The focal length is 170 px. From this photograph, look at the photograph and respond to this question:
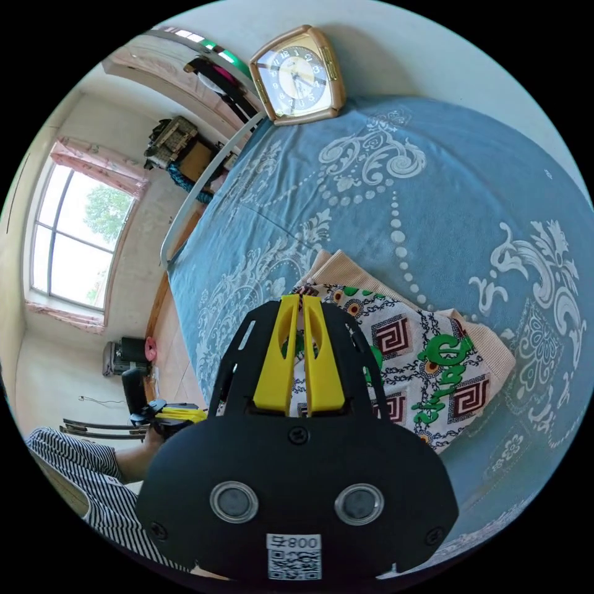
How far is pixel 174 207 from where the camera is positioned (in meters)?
2.285

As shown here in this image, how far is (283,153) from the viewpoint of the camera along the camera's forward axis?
0.477 meters

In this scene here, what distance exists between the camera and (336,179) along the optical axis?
0.331m

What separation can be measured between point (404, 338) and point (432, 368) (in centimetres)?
5.2

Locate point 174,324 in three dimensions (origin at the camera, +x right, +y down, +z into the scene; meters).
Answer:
(-2.134, 0.384, 2.488)

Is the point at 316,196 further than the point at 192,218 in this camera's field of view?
No

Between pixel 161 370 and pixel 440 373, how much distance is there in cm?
396.1

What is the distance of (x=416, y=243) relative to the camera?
22.1 centimetres

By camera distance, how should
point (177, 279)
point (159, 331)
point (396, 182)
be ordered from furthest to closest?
point (159, 331), point (177, 279), point (396, 182)

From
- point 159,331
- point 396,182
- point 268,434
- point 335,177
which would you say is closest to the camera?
point 268,434

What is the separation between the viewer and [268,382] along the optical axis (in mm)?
66

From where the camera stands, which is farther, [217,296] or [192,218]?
[192,218]

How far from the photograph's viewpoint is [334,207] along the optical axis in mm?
320

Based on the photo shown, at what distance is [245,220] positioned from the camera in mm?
495

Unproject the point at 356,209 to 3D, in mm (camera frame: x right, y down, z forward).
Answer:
(106, -174, 291)

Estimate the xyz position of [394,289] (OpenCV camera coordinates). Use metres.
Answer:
(0.137, -0.017, 0.229)

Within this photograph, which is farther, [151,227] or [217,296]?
[151,227]

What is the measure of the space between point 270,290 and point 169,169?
253.3 cm

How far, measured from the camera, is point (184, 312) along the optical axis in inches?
23.93

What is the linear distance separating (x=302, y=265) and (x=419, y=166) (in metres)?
0.315

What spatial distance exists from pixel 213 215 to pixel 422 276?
797 millimetres

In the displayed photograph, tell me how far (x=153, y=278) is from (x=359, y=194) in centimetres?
383.3

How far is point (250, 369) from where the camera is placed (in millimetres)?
70
